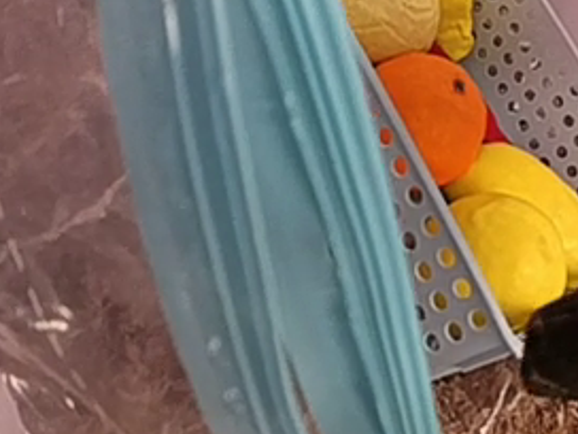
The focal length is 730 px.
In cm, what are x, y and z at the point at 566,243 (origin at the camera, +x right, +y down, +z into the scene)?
(15.3, 1.4, 38.4)

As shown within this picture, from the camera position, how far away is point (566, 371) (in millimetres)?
95

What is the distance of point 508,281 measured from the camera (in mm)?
329

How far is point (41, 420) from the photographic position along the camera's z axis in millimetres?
256

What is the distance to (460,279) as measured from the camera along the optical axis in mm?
297

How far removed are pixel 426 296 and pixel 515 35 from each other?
0.791 ft

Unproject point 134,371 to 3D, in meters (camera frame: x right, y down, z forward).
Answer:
(-0.062, 0.061, 0.282)

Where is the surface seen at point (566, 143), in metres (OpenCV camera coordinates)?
(0.182, -0.050, 0.455)

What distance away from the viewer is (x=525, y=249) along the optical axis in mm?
335

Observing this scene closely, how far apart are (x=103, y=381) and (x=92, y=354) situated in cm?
1.2

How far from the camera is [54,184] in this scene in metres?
0.298

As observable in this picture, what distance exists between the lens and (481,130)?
37.0 centimetres

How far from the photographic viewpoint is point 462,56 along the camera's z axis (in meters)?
0.479

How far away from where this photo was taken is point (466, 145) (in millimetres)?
363
